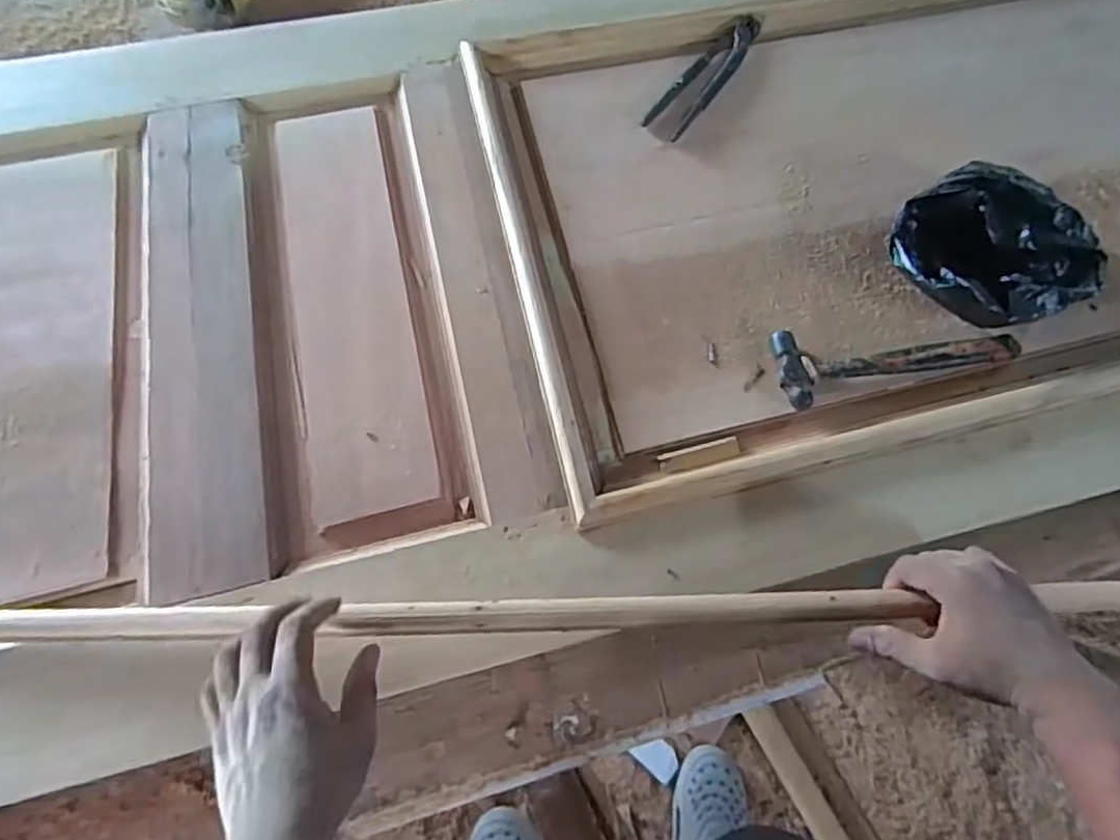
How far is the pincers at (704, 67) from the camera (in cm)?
84.5
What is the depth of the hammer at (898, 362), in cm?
68.6
